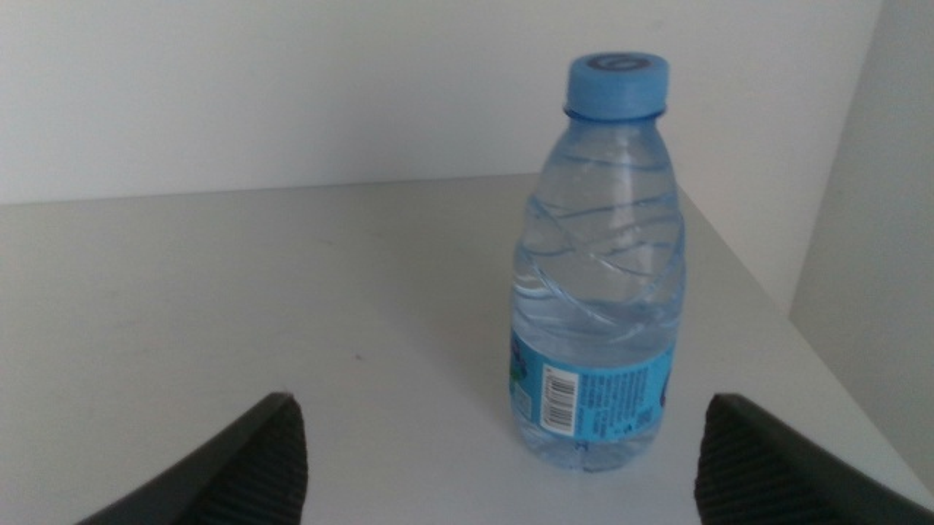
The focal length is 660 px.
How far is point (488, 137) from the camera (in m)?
0.52
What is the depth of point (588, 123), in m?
0.22
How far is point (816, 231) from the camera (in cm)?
56.8
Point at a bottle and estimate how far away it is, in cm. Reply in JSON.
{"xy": [565, 314], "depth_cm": 23.5}
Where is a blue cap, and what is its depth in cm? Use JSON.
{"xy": [618, 80], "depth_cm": 20.8}
